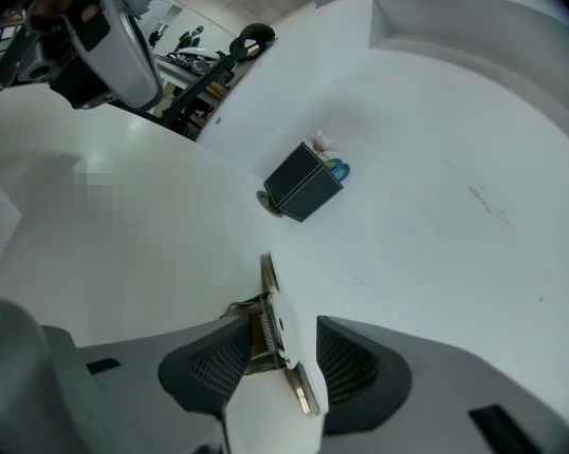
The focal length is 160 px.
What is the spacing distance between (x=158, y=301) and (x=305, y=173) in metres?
0.268

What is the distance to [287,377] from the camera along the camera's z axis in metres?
0.113

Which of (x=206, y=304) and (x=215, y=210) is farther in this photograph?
(x=215, y=210)

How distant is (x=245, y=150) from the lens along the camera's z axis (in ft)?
1.986

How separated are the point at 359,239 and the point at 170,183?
0.987 feet

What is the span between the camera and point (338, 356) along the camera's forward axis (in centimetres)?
7.3

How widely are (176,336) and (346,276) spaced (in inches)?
10.47

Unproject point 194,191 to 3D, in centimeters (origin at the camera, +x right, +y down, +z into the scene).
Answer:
(-11.8, -4.8, 19.1)

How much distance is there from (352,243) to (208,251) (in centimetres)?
23.7

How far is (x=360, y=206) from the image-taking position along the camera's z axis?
287mm

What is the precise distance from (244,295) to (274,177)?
24.8 centimetres

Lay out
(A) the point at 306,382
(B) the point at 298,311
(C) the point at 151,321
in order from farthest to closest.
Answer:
(B) the point at 298,311 → (A) the point at 306,382 → (C) the point at 151,321

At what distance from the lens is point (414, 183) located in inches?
9.03

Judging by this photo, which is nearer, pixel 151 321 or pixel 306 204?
pixel 151 321

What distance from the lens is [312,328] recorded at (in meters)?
0.180

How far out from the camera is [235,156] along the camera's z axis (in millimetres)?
612

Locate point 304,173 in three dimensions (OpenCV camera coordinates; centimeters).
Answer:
(3.5, -9.5, 27.6)

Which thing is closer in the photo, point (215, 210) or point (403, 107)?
point (215, 210)

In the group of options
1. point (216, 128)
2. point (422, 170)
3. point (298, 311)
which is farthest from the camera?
point (216, 128)

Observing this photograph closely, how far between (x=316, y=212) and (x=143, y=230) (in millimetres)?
308

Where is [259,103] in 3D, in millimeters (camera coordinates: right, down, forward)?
(-87, -442, 495)

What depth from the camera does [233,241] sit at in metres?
0.188

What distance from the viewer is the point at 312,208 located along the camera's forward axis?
0.331 m
